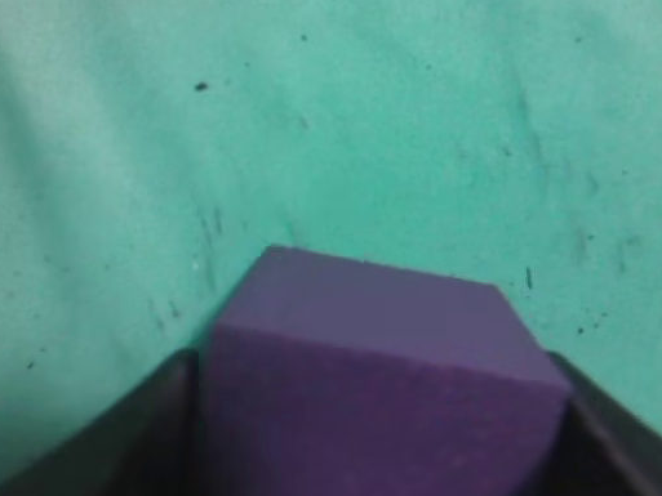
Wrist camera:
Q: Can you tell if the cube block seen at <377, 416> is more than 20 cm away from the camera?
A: No
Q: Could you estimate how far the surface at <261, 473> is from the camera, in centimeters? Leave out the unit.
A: 10
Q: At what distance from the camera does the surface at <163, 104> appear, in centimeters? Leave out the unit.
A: 15
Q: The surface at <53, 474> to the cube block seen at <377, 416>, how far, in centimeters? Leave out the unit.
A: 5
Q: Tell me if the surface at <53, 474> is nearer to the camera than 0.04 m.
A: No
